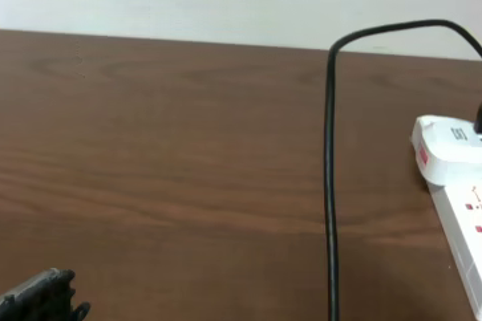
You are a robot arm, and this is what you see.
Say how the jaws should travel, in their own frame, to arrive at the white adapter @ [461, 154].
Right 13.5 cm; down 6.4 cm; forward 21.0 cm
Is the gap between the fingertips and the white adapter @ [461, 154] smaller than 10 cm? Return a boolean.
False
